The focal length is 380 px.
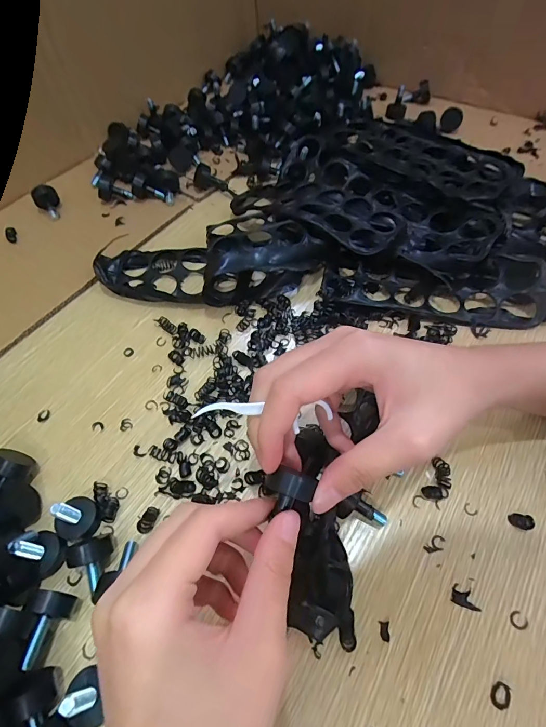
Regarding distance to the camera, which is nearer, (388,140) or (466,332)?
(466,332)

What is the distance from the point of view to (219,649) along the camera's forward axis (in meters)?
0.133

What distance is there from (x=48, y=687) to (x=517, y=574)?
0.253 meters

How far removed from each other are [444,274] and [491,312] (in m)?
0.049

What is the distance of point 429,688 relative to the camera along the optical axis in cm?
18.8

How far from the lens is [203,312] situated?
1.088 ft

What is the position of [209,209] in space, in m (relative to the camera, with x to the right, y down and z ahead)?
(-0.069, -0.168, 0.414)

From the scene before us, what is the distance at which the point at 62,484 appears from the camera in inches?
9.99

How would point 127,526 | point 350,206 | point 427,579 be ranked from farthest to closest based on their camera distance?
point 350,206 → point 127,526 → point 427,579

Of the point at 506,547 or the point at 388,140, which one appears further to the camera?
the point at 388,140

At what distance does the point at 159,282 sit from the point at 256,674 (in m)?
0.304

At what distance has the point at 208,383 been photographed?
287mm

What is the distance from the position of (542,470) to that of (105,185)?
468 millimetres

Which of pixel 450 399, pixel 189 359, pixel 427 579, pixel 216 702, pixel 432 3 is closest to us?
pixel 216 702

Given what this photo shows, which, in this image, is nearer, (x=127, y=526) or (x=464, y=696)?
(x=464, y=696)

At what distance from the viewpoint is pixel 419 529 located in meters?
0.228

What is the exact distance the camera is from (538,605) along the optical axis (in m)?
0.206

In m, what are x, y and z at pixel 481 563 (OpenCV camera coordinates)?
(0.119, 0.114, 0.217)

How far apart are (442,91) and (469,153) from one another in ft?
0.909

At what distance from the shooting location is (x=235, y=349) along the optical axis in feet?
0.991

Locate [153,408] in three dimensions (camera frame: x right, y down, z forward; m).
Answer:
(-0.088, 0.033, 0.282)

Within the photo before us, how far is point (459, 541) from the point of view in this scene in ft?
0.734

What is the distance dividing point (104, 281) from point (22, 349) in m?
0.088
